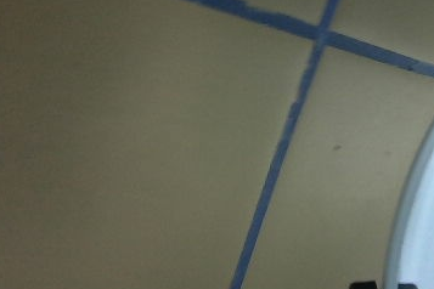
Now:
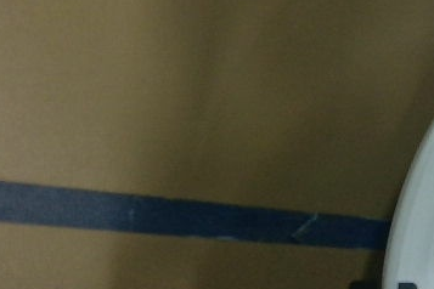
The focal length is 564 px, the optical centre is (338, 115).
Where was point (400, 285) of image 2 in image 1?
on the gripper
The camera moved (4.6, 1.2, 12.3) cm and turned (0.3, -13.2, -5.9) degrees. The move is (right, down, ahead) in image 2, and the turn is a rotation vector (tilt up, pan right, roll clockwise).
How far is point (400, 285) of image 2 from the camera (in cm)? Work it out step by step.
Match in image 1: it moves with the camera, so can't triangulate
Depth by eye: about 15.4 cm
